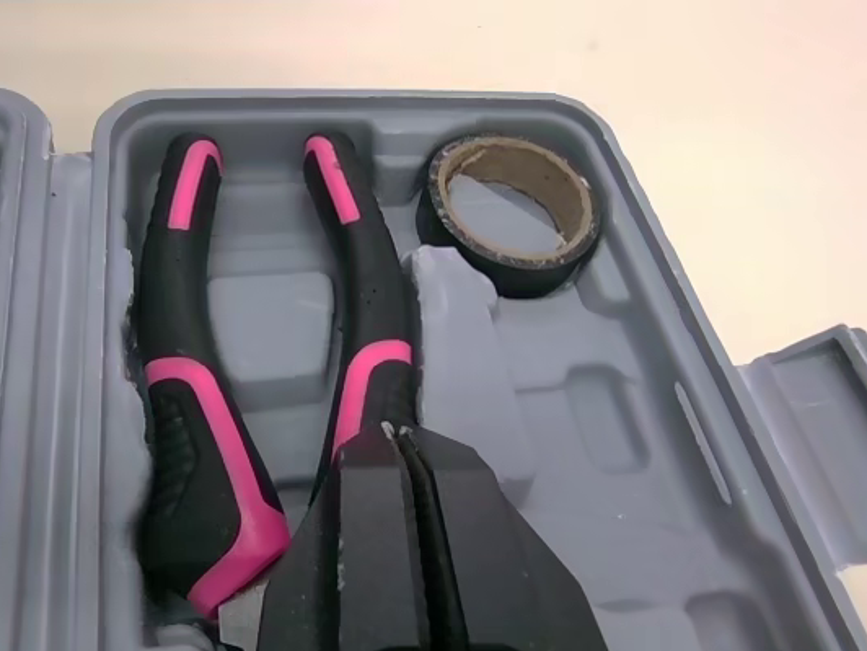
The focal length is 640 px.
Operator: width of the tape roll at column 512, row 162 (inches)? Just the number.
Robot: 1.6
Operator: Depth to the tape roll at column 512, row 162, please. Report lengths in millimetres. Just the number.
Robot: 152
